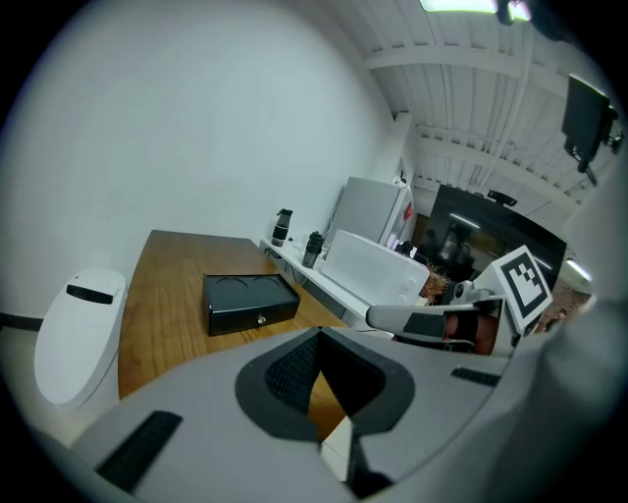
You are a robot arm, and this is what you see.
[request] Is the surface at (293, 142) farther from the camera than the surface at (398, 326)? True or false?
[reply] true
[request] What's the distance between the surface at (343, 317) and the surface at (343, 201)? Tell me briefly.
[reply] About 103.7 centimeters, straight-line.
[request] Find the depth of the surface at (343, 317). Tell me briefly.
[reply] 124.6 centimeters, roughly.
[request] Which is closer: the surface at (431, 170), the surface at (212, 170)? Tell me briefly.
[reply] Pretty sure it's the surface at (212, 170).
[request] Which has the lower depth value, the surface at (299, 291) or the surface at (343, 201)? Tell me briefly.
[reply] It looks like the surface at (299, 291) is nearer.
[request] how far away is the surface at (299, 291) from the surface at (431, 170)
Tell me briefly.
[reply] 369.5 centimeters
